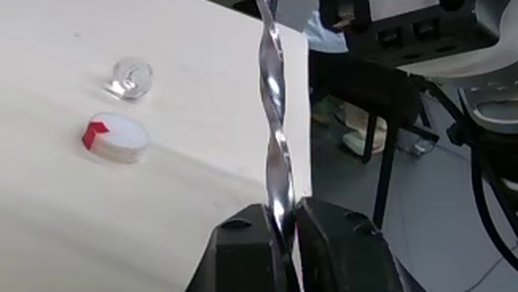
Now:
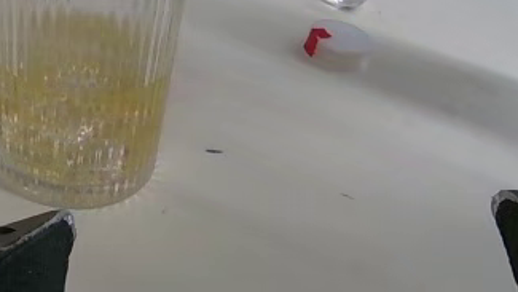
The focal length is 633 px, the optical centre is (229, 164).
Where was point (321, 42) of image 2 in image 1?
[98, 136]
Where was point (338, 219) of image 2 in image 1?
out of view
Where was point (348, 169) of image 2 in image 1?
[115, 273]
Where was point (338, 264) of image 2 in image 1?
out of view
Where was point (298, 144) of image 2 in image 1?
[67, 247]
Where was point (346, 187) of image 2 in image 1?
out of view
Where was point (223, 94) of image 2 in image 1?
out of view
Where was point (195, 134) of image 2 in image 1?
out of view
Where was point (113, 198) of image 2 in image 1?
out of view
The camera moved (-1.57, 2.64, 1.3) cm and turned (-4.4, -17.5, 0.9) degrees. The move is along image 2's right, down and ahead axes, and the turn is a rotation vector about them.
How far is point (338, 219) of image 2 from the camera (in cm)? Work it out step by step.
Match in image 1: out of view, so can't triangulate
Estimated depth ≈ 27.0 cm
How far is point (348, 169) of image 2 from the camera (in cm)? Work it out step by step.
Match in image 1: (115, 273)
Lens distortion: small
Without the rotation = (115, 273) rotated by (4.4, 17.5, -0.9) degrees = (312, 223)
Shift in y = 223 - 169 = 54 px
Pixels from centre = 223 - 164 = 59 px
Depth = (focal length × move down - pixels from centre × move ahead) / shift = (633 × 2.64 - 59 × 1.3) / 54 = (1671.12 - 76.7) / 54 = 1594.42 / 54 = 29.5 cm
